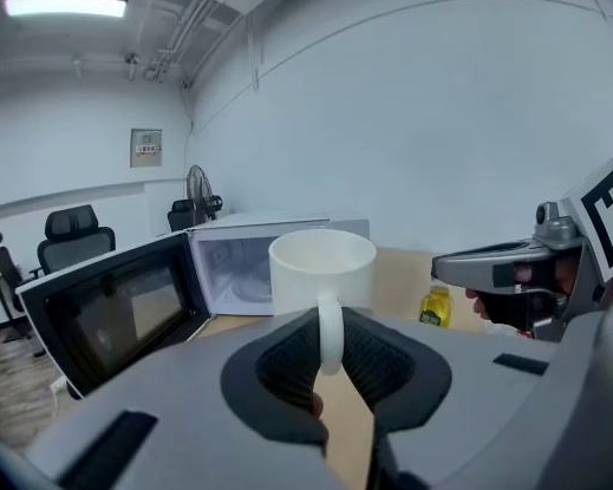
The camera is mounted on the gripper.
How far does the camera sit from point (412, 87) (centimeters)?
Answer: 56.4 cm
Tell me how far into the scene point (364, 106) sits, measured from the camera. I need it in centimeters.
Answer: 74.4 cm
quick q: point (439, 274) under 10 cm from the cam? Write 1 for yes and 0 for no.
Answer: 0
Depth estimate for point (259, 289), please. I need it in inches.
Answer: 20.0 in
